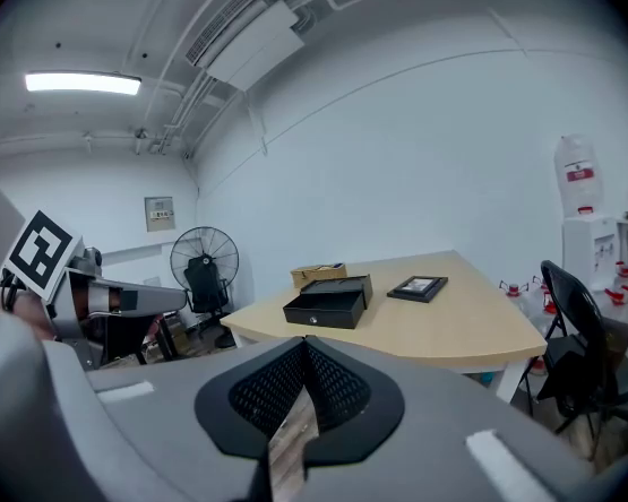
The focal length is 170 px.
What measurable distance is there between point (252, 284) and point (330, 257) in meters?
1.175

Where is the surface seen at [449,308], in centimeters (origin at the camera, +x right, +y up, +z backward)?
(36.8, -15.2, -38.2)

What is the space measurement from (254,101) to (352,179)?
5.325 ft

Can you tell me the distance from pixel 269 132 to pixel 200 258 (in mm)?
1608

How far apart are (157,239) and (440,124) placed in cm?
343.8

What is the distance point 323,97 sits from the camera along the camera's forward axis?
4.051 feet

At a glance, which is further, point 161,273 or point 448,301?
point 161,273

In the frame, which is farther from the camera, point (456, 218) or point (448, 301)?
point (456, 218)

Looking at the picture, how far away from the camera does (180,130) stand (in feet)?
6.074

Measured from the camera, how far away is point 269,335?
18.84 inches

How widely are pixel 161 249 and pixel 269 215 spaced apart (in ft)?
6.156

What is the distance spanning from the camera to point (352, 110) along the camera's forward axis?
45.02 inches

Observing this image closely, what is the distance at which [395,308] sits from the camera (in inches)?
18.90

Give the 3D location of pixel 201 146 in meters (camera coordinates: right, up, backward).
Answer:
(-1.867, 1.780, -2.303)

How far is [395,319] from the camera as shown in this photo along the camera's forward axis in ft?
1.375

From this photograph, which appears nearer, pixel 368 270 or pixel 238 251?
pixel 368 270

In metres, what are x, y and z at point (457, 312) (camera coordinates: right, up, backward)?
(0.367, -0.154, -0.350)

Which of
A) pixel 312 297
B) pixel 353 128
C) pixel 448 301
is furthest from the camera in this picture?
pixel 353 128

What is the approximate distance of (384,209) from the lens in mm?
1179

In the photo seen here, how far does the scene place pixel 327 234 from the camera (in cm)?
144.4

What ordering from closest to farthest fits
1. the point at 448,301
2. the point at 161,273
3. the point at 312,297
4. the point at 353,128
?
the point at 448,301
the point at 312,297
the point at 353,128
the point at 161,273

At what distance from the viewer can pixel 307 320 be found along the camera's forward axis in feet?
1.633

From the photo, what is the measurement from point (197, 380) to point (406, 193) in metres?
1.319
